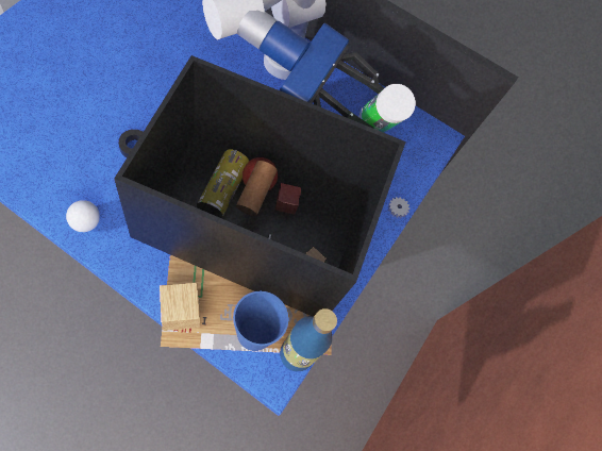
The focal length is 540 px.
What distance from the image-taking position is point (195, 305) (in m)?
0.880

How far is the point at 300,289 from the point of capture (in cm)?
88.2

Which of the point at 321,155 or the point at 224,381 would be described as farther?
the point at 224,381

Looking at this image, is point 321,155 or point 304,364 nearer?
point 304,364

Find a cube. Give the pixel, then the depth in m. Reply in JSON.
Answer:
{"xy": [179, 306], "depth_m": 0.875}

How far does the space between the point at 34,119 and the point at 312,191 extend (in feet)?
1.857

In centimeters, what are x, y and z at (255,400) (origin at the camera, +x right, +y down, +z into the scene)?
(-14.4, 55.6, 172.8)

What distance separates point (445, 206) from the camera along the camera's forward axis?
7.057ft

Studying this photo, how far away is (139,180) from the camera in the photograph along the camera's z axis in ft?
2.843

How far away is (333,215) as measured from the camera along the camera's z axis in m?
1.060

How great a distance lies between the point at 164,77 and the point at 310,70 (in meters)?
0.380

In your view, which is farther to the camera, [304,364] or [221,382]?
[221,382]

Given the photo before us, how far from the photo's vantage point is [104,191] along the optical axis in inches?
39.38

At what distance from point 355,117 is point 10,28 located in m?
0.772

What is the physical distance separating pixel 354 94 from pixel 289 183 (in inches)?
10.84

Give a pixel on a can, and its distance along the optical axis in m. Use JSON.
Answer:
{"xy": [223, 183], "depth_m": 0.988}

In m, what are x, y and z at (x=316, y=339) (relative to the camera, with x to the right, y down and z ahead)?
(0.021, 0.161, 0.772)

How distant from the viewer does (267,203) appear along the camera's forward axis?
104.6 cm

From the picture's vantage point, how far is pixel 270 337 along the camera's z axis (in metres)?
0.933

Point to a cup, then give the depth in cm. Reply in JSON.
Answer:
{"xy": [260, 320], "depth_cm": 94.8}

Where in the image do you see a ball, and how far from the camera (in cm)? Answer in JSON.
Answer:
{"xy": [83, 216], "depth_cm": 91.7}
